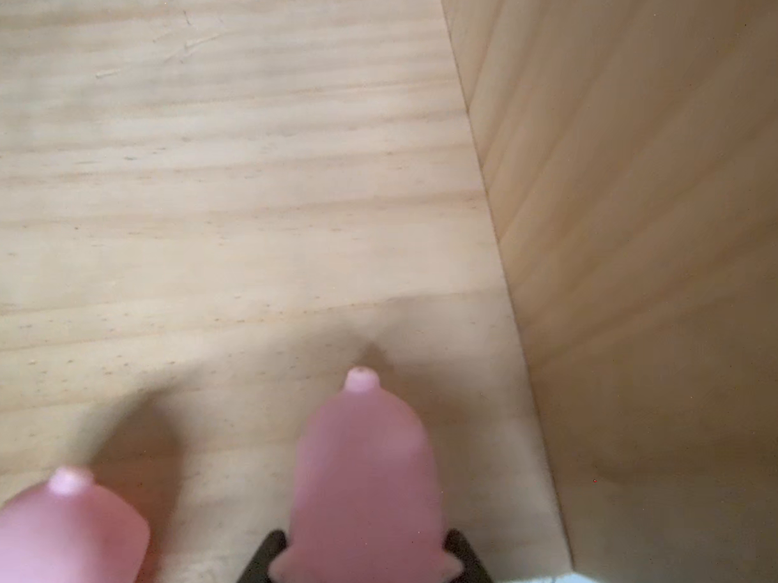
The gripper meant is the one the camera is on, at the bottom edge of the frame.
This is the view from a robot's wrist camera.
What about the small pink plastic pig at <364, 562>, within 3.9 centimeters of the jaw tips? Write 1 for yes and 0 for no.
1
